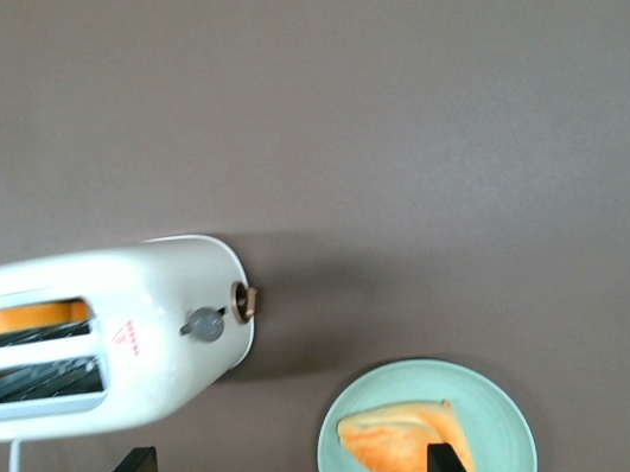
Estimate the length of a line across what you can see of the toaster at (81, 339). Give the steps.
Actual span ≈ 14.0 cm
Edges: (23, 262), (146, 424)
Span in pixels = √((146 − 23)² + (424 − 262)²) = 203 px
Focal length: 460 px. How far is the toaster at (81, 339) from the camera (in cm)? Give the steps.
Distance = focal length × actual span / span in pixels = 460 × 14.0 / 203 = 31.7 cm
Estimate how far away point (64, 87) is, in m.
0.455
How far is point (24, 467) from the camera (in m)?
0.531
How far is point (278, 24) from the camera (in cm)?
41.3
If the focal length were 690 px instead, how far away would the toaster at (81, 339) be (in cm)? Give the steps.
Distance = focal length × actual span / span in pixels = 690 × 14.0 / 203 = 47.6 cm
